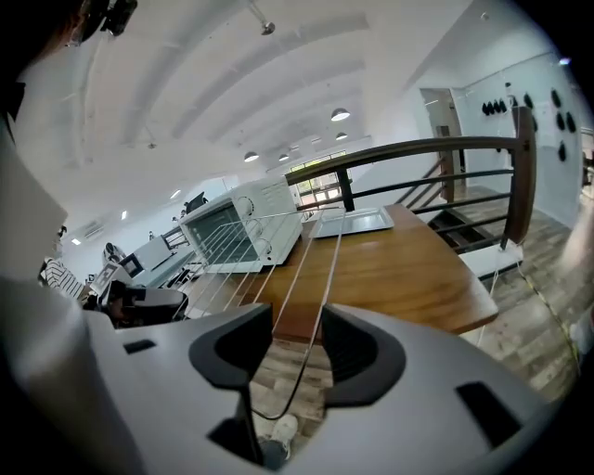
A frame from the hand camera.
Quick one: the point at (183, 158) nearer the lens than the point at (279, 183)?
Answer:
no
Need the camera-distance difference: the point at (247, 115) minus the point at (408, 174). Answer in a sentence.
Answer:
In this image, the point at (247, 115) is behind the point at (408, 174) by roughly 150.4 centimetres.
Give the depth of the point at (247, 264) relative to the camera. Answer in a sentence.
Answer:
The estimated depth of the point at (247, 264) from the camera is 46.4 centimetres.
